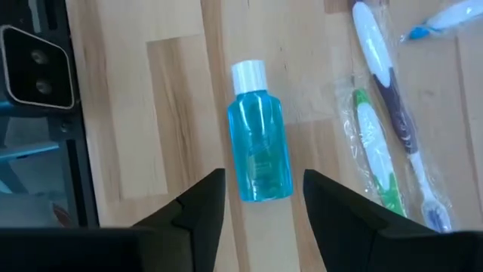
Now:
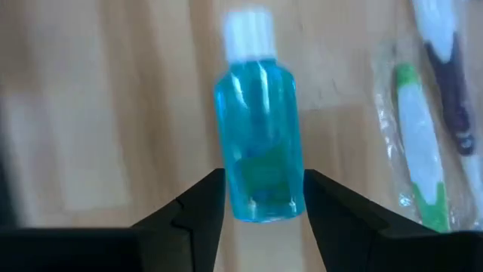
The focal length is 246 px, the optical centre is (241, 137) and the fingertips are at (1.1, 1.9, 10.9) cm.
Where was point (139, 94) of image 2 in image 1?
[175, 116]
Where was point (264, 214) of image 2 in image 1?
[262, 196]
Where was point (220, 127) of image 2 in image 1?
[230, 137]
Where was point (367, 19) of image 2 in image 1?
[332, 60]
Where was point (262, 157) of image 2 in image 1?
[259, 156]
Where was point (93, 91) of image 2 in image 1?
[144, 114]
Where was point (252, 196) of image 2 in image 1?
[253, 183]
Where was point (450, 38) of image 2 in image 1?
[387, 71]
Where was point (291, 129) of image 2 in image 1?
[279, 137]
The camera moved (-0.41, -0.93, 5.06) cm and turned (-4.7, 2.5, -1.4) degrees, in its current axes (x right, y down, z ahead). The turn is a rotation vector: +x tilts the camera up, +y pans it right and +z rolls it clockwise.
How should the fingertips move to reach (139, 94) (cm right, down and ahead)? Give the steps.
In image 1: (175, 116)
Lens distortion: small
With the camera's turn undone = (175, 116) rotated by (4.7, -2.5, 1.4) degrees = (163, 93)
Disparity in x = 163 - 139 = 24 px
Pixels from centre = 163 - 241 = -78 px
Depth = (focal length × move right - pixels from centre × move ahead) / disparity = (246 × (-0.41) - (-78) × 5.06) / 24 = (-100.86 - (-394.68)) / 24 = 293.82 / 24 = 12.2 cm
Right of the camera = (x - centre x) × depth / focal length = (139 - 241) × 12.2 / 246 = -5.1 cm
Down from the camera = (y - centre y) × depth / focal length = (94 - 137) × 12.2 / 246 = -2.1 cm
Offset = (right, down, depth) - fingertips = (-5.1, -2.1, 12.2) - (1.1, 1.9, 10.9) = (-6.2, -4.0, 1.3) cm
Between the fingers? no
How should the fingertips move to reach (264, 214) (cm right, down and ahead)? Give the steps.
In image 1: (262, 196)
Lens distortion: small
With the camera's turn undone = (262, 196) rotated by (4.7, -2.5, 1.4) degrees = (250, 175)
Disparity in y = 175 - 214 = -39 px
Pixels from centre = 175 - 137 = 38 px
Depth = (focal length × move down - pixels from centre × move ahead) / disparity = (246 × (-0.93) - 38 × 5.06) / (-39) = (-228.78 - 192.28) / (-39) = -421.06 / (-39) = 10.8 cm
Right of the camera = (x - centre x) × depth / focal length = (264 - 241) × 10.8 / 246 = 1.0 cm
Down from the camera = (y - centre y) × depth / focal length = (214 - 137) × 10.8 / 246 = 3.4 cm
Offset = (right, down, depth) - fingertips = (1.0, 3.4, 10.8) - (1.1, 1.9, 10.9) = (-0.1, 1.5, -0.1) cm
Between the fingers? maybe
